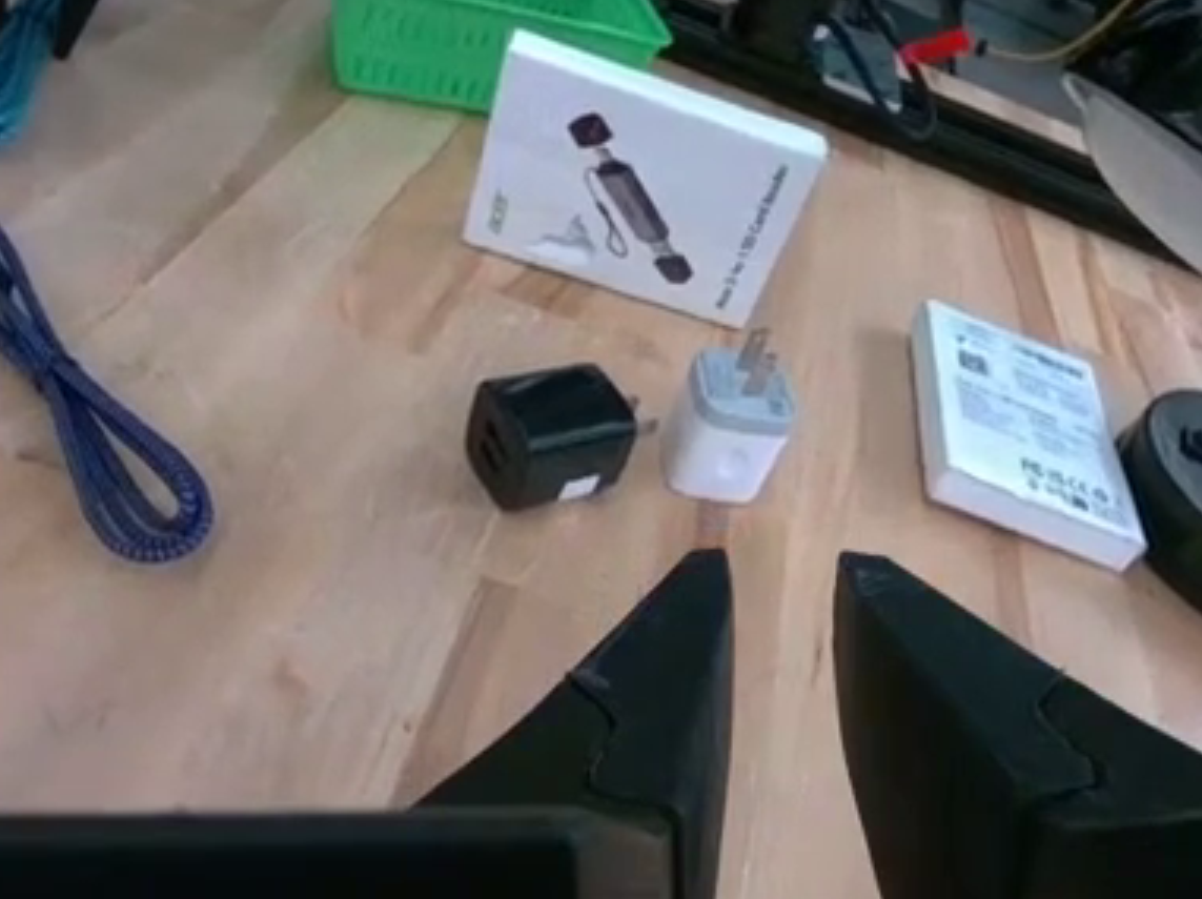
Operator: Compared to 0.2 m, is the white box at (642, 187) wider?
Robot: No.
